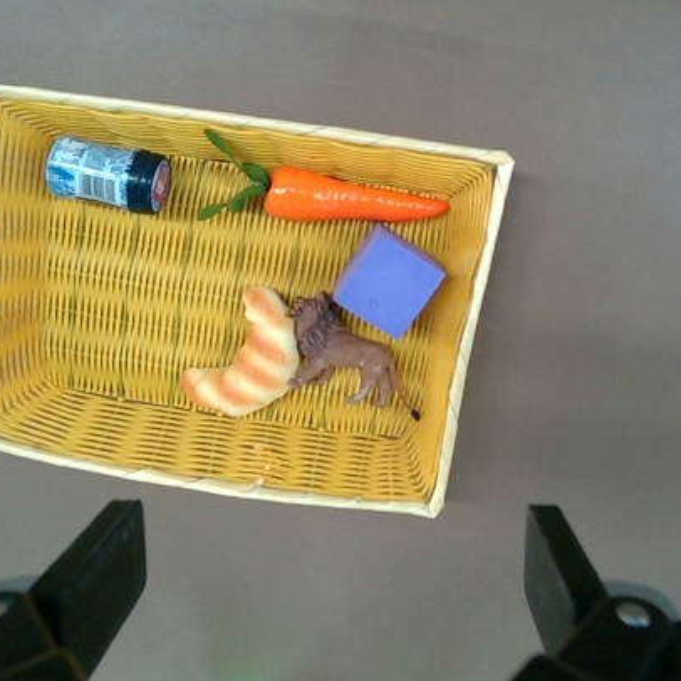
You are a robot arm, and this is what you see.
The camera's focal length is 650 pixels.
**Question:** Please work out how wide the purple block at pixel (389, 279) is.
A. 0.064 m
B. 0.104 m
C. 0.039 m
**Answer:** A

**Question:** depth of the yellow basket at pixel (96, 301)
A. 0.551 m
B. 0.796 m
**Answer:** A

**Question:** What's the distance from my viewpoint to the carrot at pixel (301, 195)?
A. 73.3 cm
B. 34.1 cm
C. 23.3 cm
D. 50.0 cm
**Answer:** D

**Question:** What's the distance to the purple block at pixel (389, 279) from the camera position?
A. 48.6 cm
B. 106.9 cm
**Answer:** A

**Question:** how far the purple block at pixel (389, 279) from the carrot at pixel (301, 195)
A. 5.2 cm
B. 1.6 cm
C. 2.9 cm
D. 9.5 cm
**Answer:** D

